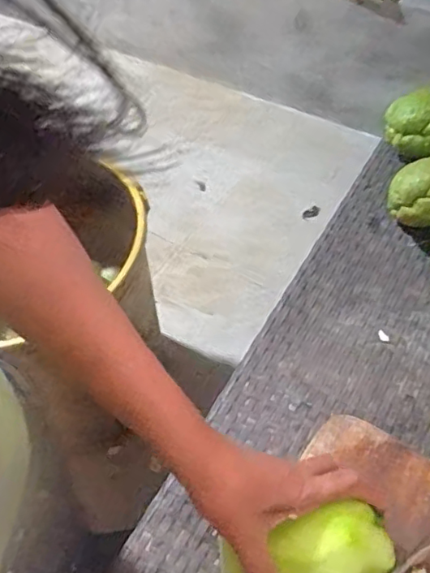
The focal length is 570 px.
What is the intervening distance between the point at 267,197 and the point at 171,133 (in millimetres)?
406

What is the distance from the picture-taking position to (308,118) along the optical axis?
190.8cm

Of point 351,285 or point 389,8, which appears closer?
point 351,285

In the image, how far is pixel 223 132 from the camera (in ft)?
6.209

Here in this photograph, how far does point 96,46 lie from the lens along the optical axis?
2114 mm

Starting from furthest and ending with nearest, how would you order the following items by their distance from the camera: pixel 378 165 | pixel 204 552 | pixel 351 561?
1. pixel 378 165
2. pixel 204 552
3. pixel 351 561

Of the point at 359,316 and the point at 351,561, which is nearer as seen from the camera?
the point at 351,561

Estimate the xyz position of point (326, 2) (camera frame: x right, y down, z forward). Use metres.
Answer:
(0.322, -0.813, 1.617)

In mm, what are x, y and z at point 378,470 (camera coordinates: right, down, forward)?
(146, 163, 502)

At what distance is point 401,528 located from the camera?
469mm

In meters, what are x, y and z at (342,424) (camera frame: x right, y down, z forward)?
(0.121, 0.130, 0.534)

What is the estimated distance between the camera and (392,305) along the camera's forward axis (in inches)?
24.63

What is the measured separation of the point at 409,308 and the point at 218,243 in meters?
1.050

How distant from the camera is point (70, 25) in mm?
2054

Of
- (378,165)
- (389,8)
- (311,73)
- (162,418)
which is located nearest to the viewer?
(162,418)

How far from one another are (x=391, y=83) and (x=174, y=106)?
0.748m

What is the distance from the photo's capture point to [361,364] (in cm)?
59.3

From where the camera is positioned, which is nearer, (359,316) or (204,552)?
(204,552)

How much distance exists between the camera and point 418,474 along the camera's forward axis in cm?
49.5

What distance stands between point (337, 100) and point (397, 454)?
153.5cm

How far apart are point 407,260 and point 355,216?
0.090 m

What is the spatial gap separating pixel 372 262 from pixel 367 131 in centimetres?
127.4

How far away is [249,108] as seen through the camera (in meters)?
1.946
